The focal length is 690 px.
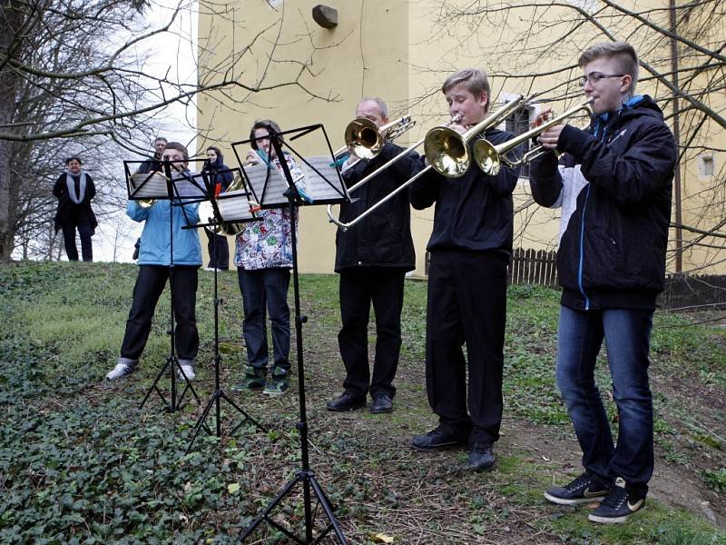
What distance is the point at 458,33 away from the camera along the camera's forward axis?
1219 cm

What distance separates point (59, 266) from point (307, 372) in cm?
768

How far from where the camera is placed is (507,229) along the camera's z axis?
403cm

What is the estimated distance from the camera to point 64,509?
3.60 meters

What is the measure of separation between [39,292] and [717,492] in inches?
366

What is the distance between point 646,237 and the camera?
10.6 feet

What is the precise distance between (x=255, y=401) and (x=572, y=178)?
2971mm

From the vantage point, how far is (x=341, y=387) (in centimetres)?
591

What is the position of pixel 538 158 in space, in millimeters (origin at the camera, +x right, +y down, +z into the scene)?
(894, -580, 3521)

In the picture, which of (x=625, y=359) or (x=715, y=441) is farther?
(x=715, y=441)

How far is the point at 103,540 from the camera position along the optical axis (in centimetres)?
336

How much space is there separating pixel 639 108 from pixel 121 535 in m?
3.28

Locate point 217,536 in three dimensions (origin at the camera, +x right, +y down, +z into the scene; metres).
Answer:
(-0.70, 1.26, 3.30)

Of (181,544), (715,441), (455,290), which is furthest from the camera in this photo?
(715,441)

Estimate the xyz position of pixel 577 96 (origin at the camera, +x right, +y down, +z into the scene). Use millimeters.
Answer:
(2096, -1715, 6758)

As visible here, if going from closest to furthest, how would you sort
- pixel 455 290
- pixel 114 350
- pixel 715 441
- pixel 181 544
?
1. pixel 181 544
2. pixel 455 290
3. pixel 715 441
4. pixel 114 350

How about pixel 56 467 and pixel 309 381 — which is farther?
pixel 309 381

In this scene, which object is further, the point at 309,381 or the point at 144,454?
the point at 309,381

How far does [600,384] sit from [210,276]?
777 centimetres

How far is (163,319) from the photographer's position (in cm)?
860

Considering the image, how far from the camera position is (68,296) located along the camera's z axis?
9.89 meters

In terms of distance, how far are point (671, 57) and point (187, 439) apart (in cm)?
578

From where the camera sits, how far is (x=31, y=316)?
8.46 m
